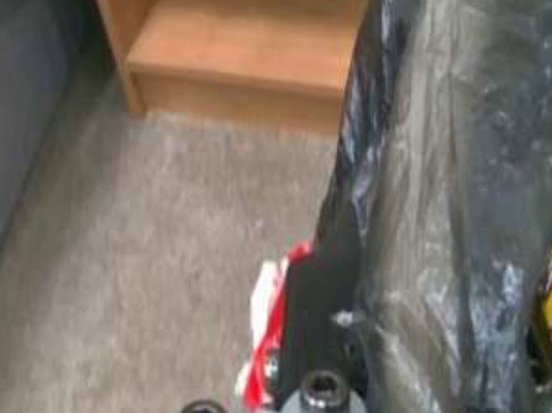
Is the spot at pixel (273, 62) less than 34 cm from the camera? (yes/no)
no
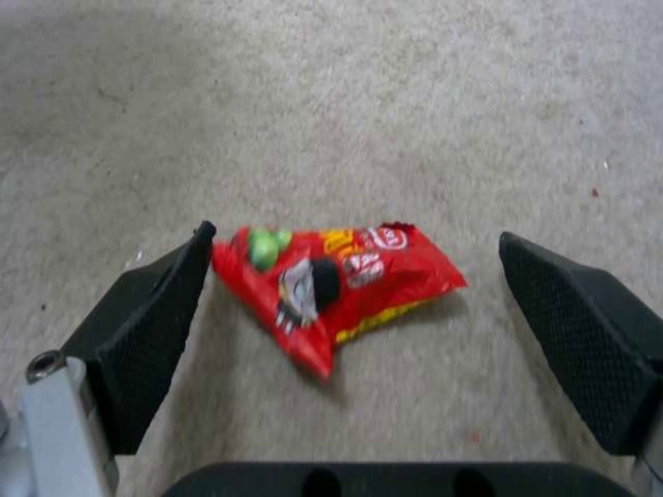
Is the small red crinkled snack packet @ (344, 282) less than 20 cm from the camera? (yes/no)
yes
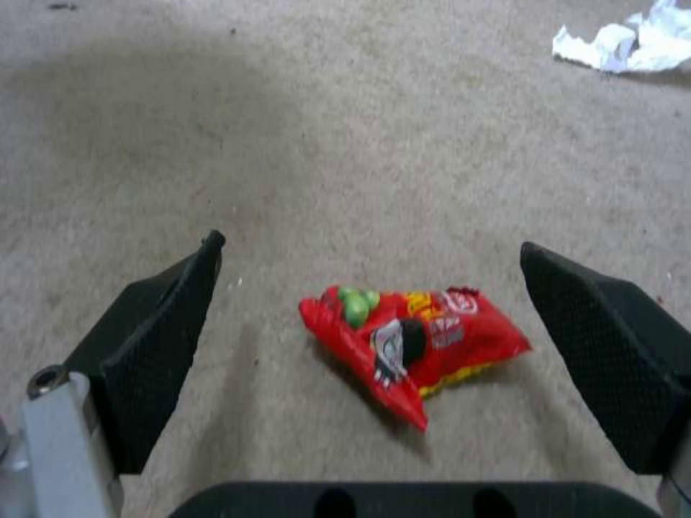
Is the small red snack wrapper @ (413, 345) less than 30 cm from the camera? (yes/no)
yes
